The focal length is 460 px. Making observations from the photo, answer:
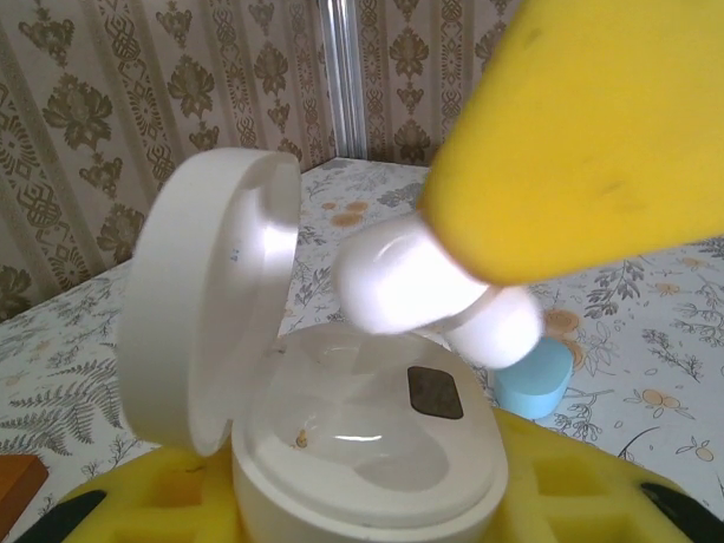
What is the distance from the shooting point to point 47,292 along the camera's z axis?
47.1 cm

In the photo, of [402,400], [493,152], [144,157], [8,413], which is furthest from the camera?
[144,157]

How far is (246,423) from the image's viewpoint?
62mm

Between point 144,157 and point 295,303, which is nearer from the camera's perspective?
point 295,303

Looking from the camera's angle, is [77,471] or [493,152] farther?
[77,471]

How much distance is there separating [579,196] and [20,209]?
0.528m

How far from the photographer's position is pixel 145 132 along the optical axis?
52.4cm

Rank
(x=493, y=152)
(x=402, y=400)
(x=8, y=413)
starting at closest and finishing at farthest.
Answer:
1. (x=493, y=152)
2. (x=402, y=400)
3. (x=8, y=413)

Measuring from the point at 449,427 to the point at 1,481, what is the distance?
296mm

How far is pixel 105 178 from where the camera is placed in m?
0.497

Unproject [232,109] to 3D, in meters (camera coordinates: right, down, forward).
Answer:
(-0.175, -0.219, 0.617)

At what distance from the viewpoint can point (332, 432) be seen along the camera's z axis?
6.0 centimetres

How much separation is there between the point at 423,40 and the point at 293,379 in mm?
716

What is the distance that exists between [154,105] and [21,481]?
1.354ft

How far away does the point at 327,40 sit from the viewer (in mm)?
733

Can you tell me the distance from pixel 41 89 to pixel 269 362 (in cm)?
49.5

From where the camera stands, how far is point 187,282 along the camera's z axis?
0.044 metres

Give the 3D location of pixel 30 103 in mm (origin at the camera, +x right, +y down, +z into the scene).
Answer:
(-310, -157, 425)

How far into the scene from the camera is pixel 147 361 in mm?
47

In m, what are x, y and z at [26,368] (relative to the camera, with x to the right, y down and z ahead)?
(-0.268, 0.078, 0.365)

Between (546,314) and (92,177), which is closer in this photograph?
(546,314)

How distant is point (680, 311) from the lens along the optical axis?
14.00 inches

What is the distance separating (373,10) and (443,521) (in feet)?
2.553
